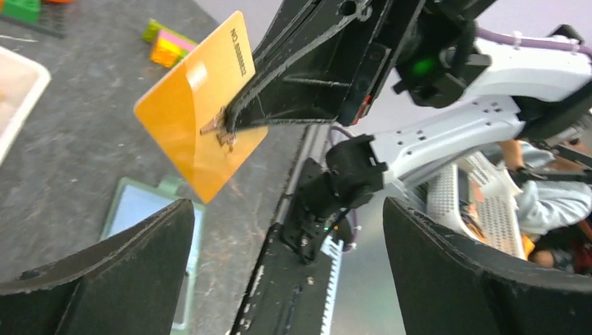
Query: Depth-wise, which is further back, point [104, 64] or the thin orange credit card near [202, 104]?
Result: Point [104, 64]
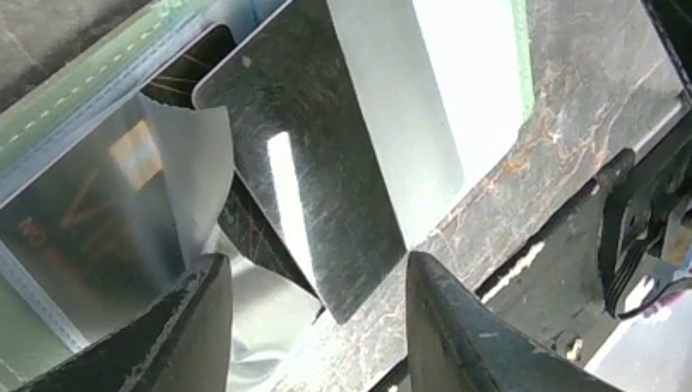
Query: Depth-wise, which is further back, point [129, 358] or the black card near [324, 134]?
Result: The black card near [324, 134]
